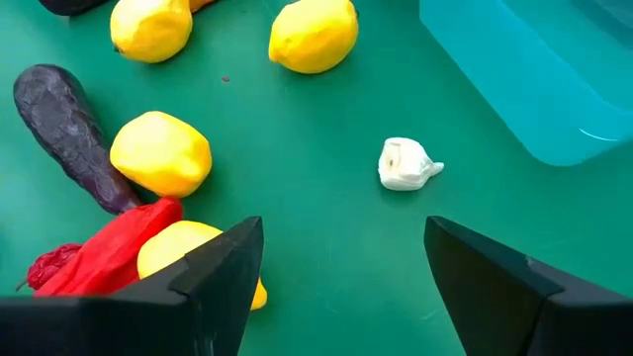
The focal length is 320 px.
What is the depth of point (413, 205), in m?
0.22
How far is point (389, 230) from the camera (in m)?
0.21
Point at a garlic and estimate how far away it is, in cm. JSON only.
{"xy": [406, 164], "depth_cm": 20.3}
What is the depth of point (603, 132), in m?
0.16
